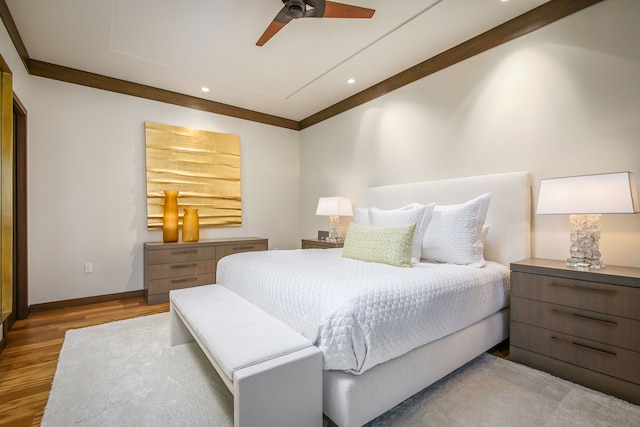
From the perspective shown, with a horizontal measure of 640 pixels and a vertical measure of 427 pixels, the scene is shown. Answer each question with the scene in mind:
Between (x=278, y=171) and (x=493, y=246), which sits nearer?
(x=493, y=246)

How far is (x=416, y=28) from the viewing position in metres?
2.55

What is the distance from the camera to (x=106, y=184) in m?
3.46

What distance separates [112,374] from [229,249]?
206cm

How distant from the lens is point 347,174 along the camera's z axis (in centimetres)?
415

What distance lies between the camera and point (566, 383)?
1729mm

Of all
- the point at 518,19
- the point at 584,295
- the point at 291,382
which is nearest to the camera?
the point at 291,382

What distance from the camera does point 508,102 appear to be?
2.53m

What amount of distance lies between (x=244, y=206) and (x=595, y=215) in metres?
3.91

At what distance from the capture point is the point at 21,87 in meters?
2.79

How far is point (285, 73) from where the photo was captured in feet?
11.2

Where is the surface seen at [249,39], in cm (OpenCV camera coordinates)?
(-64, -159, 273)

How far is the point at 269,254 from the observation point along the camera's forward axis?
2.68 meters

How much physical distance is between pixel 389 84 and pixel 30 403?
13.0 ft

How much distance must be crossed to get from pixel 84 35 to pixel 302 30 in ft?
6.37

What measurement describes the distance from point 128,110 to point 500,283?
14.0 feet

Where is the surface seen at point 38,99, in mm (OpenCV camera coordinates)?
(-2937, -1189, 3117)

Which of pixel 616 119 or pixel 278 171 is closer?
pixel 616 119

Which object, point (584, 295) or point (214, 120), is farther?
point (214, 120)

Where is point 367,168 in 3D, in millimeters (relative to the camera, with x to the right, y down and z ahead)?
(612, -580, 3850)

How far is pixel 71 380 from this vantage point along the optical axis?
1779 millimetres

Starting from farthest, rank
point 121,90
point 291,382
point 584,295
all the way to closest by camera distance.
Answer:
point 121,90 → point 584,295 → point 291,382

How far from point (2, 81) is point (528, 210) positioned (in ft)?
13.3
